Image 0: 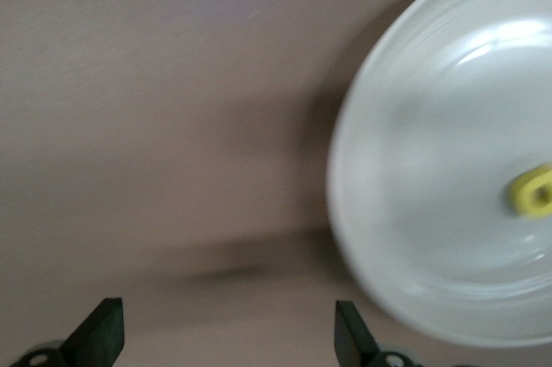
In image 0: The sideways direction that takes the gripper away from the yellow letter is left.
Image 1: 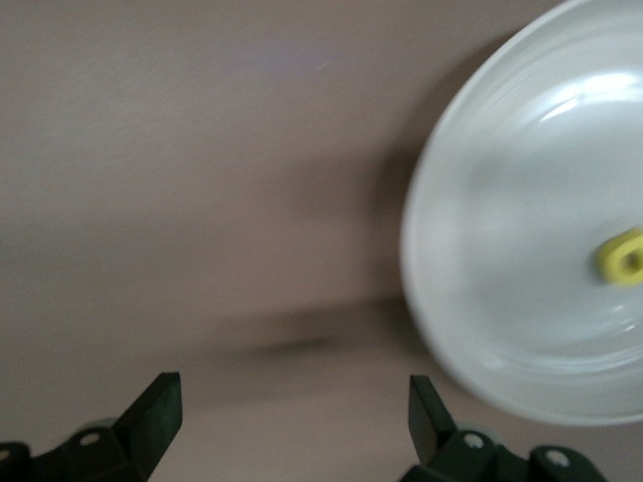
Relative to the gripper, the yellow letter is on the right.
